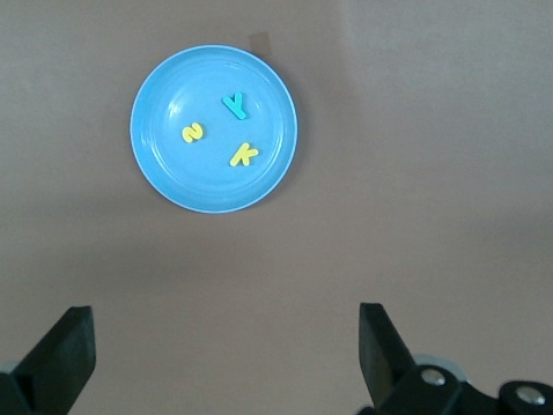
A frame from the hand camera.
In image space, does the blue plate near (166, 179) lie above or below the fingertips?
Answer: above
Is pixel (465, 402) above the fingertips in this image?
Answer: no
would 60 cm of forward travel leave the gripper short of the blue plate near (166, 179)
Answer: no
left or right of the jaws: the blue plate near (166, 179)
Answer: left
